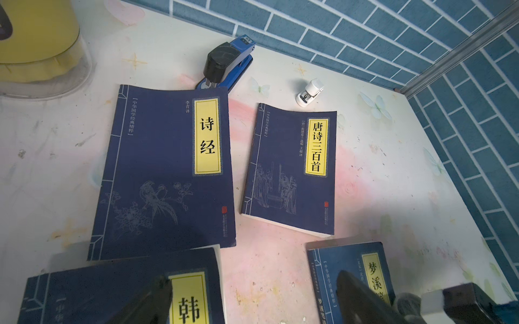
Q1. Is the yellow label near (208,158) less than 0.3 m away from the gripper tips or not? (yes/no)
A1. yes

Q2. So is the blue stapler near (229,58) left of the fingers, or right of them? Reply in plain English.
A2. I'd say left.

Q3. Is the robot's tool lined up with the book near (289,193), allowing 0.04 m of error? (yes/no)
A3. no

Q4. To aim straight at the blue stapler near (229,58), how far up or down in the end effector's frame should the gripper travel? Reply in plain English.
A4. That's 0.105 m up, gripper frame.

Q5. how far do I still have to push forward to be even with the book near (289,193)
Reply in plain English.
A5. I'd say 0.152 m.

